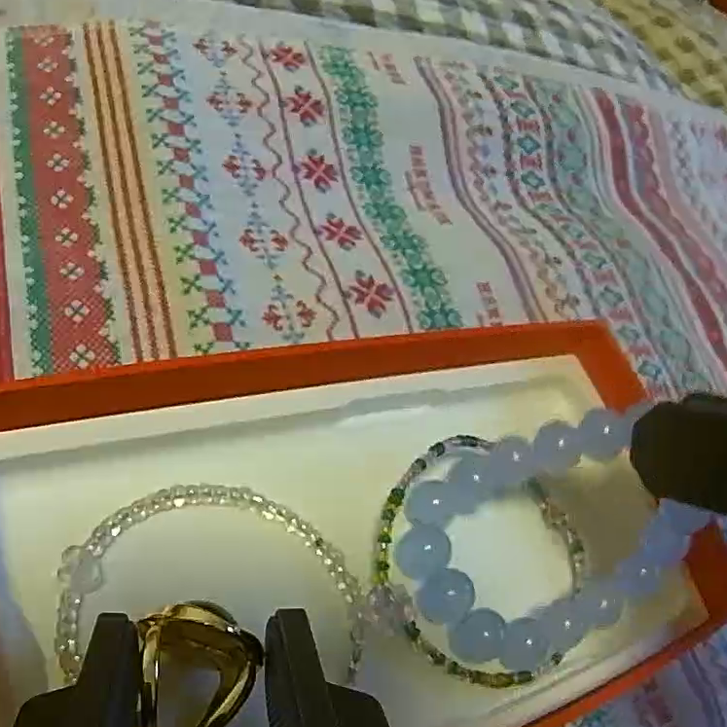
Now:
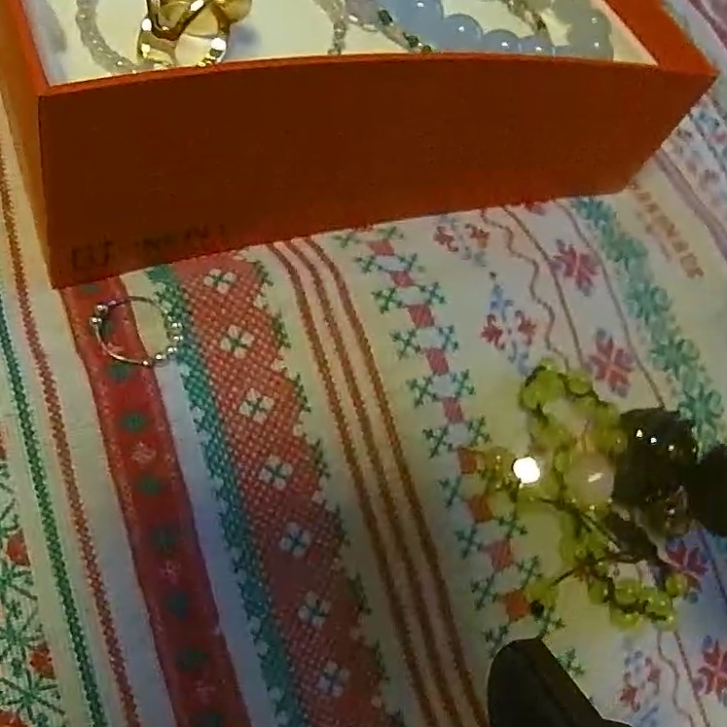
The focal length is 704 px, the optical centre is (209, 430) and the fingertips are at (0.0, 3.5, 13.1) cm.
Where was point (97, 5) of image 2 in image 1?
[81, 612]
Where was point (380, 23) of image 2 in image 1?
[401, 631]
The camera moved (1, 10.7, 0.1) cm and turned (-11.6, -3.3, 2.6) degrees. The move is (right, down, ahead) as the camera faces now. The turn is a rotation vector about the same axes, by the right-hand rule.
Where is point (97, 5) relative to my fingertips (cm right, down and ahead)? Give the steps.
Match in image 1: (81, 612)
Lens distortion: too large to triangulate
Depth ≈ 13.8 cm
Right of the camera ≈ -2.6 cm
Down from the camera ≈ -9.7 cm
Offset = (right, down, depth) - fingertips = (-2.6, -9.7, 13.8) - (0.0, 3.5, 13.1) = (-2.6, -13.2, 0.7) cm
Between the fingers? no
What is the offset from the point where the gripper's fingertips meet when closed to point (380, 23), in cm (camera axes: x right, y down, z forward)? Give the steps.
Match in image 1: (401, 631)
Lens distortion: too large to triangulate
Depth ≈ 14.4 cm
Right of the camera ≈ 4.1 cm
Down from the camera ≈ -9.7 cm
Offset = (right, down, depth) - fingertips = (4.1, -9.7, 14.4) - (0.0, 3.5, 13.1) = (4.1, -13.2, 1.3) cm
Between the fingers? no
